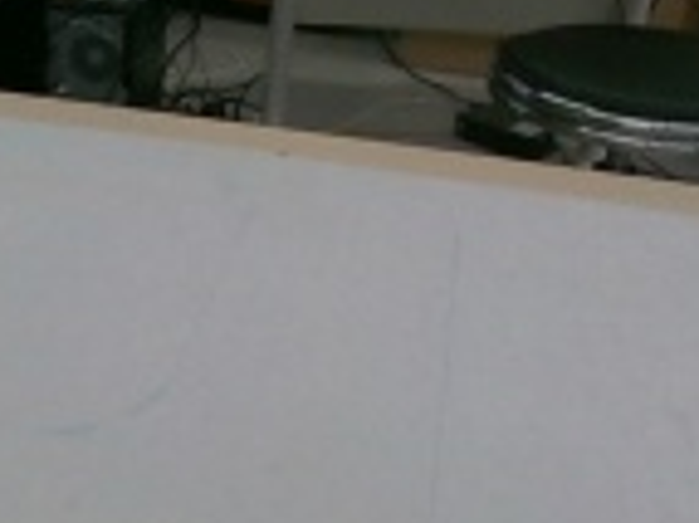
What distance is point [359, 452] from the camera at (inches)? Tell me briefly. Point [359, 452] lies at roughly 10.6 in from the camera.
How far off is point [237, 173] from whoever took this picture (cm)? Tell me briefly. Point [237, 173] appears at a camera distance of 41.6 cm.
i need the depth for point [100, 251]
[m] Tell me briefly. In this image, the depth of point [100, 251] is roughly 0.346 m.
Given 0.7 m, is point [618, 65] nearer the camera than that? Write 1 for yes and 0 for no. 0
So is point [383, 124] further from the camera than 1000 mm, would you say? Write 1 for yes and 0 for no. 1
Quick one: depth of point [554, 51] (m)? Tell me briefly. Point [554, 51] lies at roughly 1.324 m from the camera.
